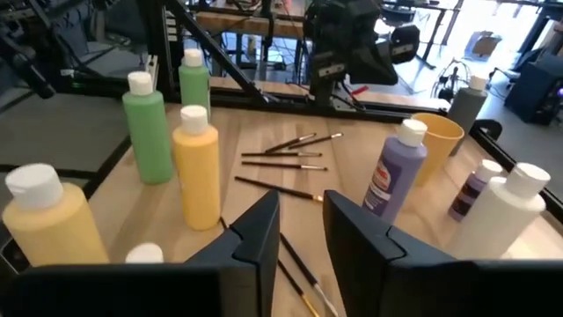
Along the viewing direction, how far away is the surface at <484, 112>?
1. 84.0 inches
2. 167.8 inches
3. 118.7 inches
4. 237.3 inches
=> 3.
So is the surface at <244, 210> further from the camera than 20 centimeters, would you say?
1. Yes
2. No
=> 1.
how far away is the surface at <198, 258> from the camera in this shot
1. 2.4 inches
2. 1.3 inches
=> 1.
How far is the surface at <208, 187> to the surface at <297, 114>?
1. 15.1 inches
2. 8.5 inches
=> 1.
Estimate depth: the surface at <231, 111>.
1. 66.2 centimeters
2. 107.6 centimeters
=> 1.
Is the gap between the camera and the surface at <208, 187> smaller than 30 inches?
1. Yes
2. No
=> 1.
